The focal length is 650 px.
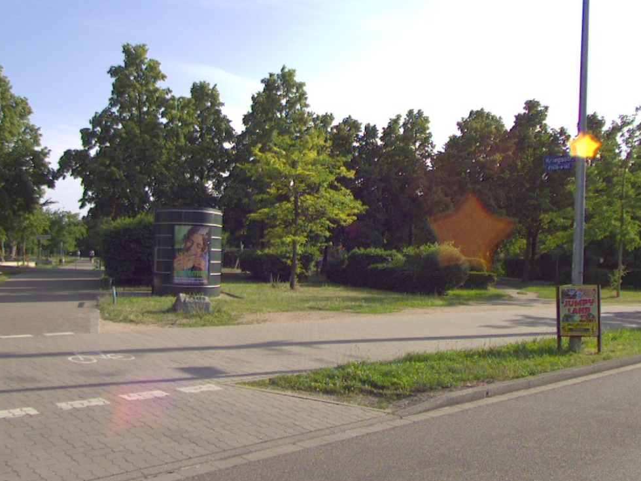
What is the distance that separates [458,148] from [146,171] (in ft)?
72.9

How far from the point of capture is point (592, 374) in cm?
960

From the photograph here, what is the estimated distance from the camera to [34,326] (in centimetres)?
1074

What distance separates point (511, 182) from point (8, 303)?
3985 cm

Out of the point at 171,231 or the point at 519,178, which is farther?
the point at 519,178

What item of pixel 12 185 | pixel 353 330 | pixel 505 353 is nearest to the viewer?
pixel 505 353

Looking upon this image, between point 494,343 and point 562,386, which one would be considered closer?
point 562,386

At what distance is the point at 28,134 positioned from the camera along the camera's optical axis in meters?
44.3

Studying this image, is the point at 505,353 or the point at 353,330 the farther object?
the point at 353,330

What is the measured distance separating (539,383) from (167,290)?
1296 cm

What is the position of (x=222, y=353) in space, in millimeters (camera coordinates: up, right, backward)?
(-1567, -1417, -9219)

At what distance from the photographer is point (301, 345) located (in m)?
10.3

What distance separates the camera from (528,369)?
9.05 m

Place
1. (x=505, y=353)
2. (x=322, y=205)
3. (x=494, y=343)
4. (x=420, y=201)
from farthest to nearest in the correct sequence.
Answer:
(x=420, y=201)
(x=322, y=205)
(x=494, y=343)
(x=505, y=353)

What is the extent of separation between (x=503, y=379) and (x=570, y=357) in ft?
9.13

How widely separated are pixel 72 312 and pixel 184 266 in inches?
233

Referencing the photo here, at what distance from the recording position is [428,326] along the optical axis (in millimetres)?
14049

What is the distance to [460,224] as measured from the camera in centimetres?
5437

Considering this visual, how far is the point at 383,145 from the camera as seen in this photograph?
150 feet

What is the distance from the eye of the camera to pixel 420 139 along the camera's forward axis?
47501mm

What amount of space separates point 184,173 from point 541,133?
26.6 m

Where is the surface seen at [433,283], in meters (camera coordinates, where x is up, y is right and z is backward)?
(-1.80, 4.87, -28.77)

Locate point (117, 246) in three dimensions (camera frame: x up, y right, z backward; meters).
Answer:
(-0.21, -7.61, -23.72)
